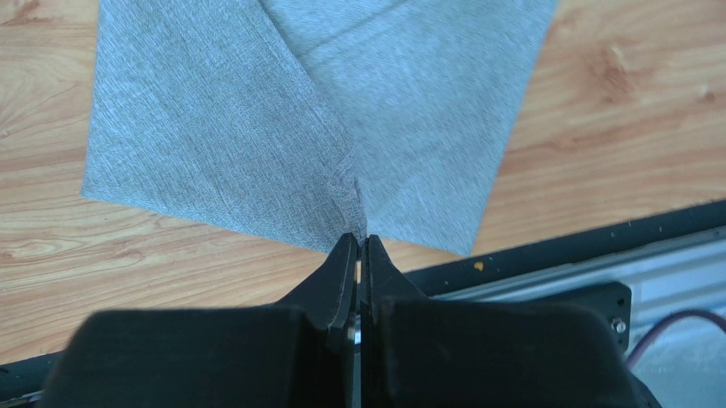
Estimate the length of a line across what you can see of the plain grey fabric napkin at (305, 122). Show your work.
True size ≈ 26.5 cm
Opposite edges: (90, 118), (511, 127)
Size in pixels = √((511 - 90)² + (127 - 118)²) = 421 px
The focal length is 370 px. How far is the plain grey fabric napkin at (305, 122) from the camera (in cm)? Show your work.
Distance = focal length × true size / size in pixels = 370 × 26.5 / 421 = 23.3 cm
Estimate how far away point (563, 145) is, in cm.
26.2
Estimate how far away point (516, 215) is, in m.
0.272
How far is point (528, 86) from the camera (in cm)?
24.6
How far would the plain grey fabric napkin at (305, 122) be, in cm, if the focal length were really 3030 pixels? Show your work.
Distance = focal length × true size / size in pixels = 3030 × 26.5 / 421 = 190.7 cm
